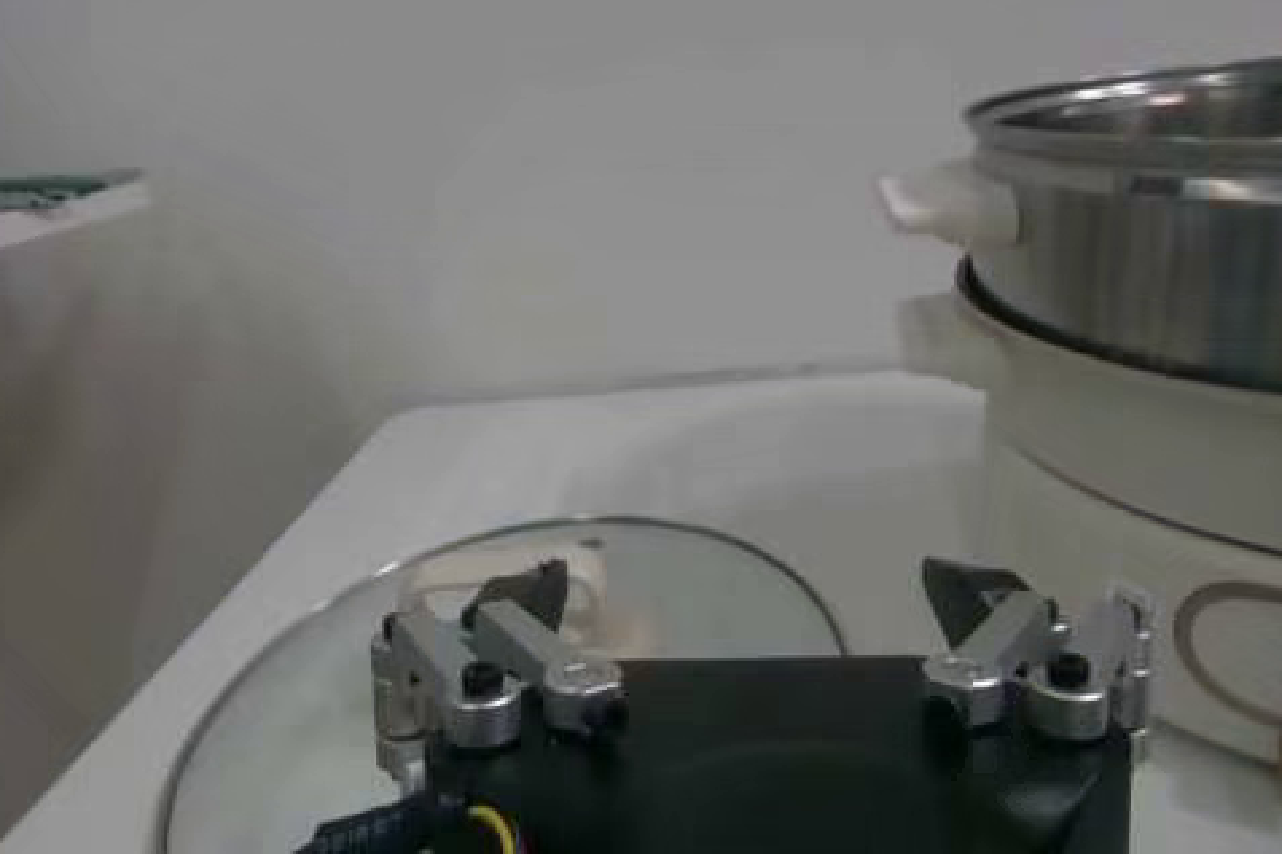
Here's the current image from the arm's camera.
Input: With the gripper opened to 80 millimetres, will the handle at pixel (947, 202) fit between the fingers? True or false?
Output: True.
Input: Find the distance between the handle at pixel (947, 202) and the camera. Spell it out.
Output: Three hundred twenty-five millimetres.
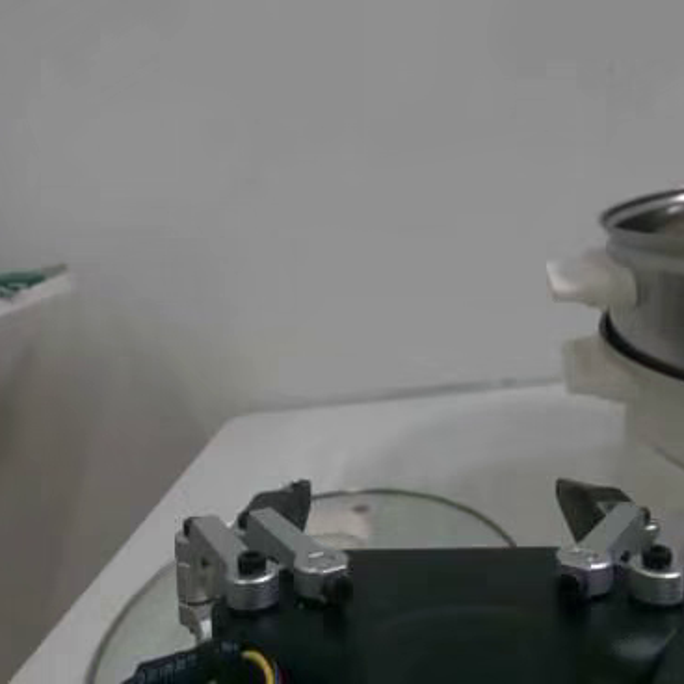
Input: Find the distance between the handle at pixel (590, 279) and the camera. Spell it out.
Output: Three hundred thirty-eight millimetres.
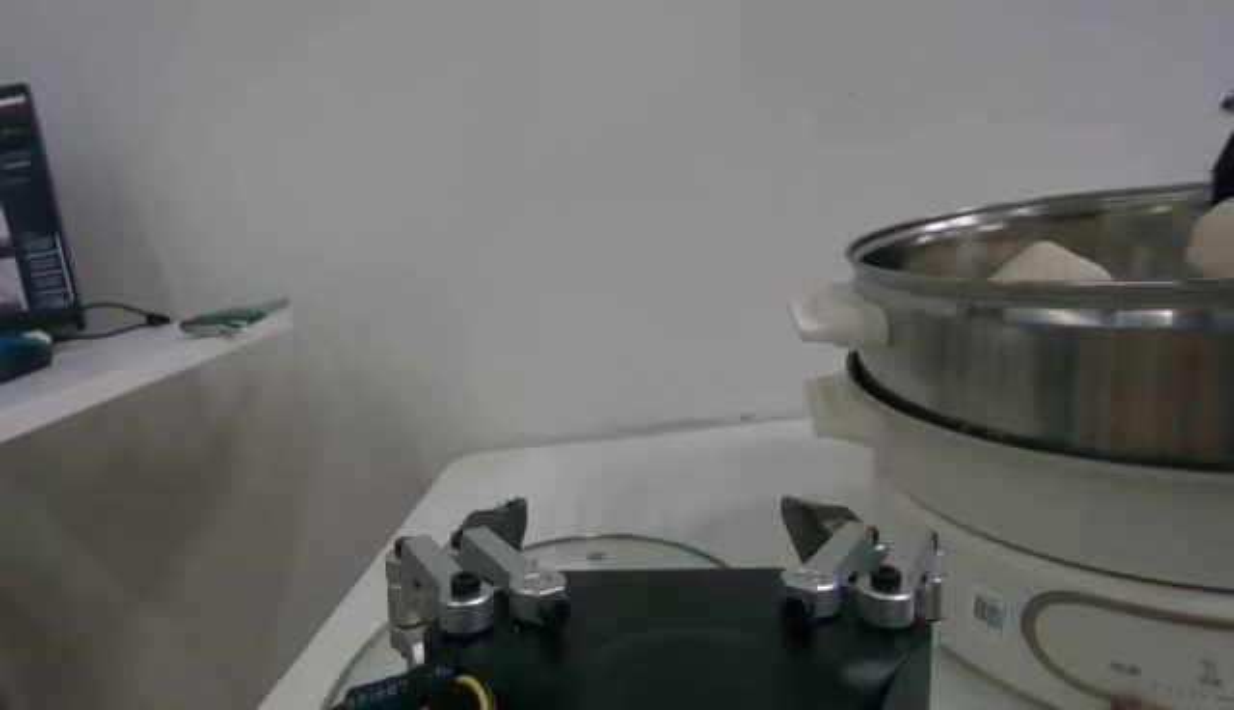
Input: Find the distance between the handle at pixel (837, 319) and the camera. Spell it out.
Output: Three hundred thirty-five millimetres.
